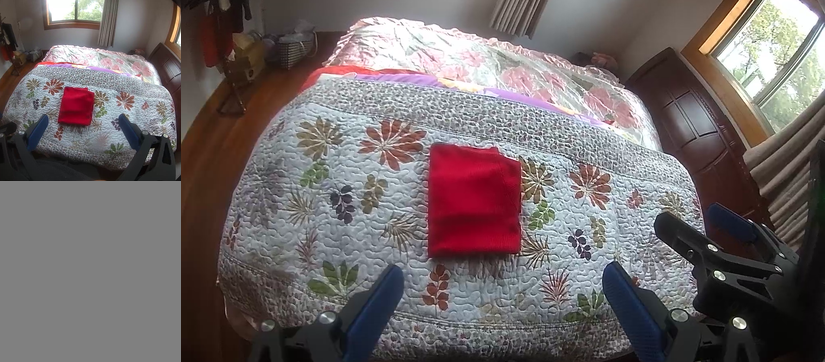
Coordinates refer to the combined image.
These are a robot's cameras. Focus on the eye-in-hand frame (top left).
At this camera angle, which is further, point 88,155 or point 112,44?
point 112,44

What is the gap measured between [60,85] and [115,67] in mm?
852

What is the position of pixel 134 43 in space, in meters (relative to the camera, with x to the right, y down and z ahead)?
(1.089, -1.109, 1.617)

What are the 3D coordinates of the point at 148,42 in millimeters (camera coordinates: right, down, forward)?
(1435, -1164, 1462)

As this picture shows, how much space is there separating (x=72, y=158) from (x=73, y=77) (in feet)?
1.97

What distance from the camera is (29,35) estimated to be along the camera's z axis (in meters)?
1.50

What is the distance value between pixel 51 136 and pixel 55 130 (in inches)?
2.01

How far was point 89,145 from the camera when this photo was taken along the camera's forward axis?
1.372ft

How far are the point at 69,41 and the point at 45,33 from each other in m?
0.69

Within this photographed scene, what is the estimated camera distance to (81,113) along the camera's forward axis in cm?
52.3

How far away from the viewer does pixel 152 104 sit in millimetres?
567

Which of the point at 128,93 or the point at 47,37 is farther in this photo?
the point at 47,37

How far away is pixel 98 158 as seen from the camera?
387 mm

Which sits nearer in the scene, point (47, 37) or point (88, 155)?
point (88, 155)

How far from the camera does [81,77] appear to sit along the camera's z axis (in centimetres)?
67.8

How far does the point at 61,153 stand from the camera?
14.93 inches

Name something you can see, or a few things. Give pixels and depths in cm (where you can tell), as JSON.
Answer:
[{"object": "coat stand", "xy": [6, 40]}, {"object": "pink flowered cover", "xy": [104, 60], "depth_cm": 126.3}, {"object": "curtain", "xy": [107, 23], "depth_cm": 132.8}]

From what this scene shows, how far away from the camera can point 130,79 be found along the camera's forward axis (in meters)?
0.67
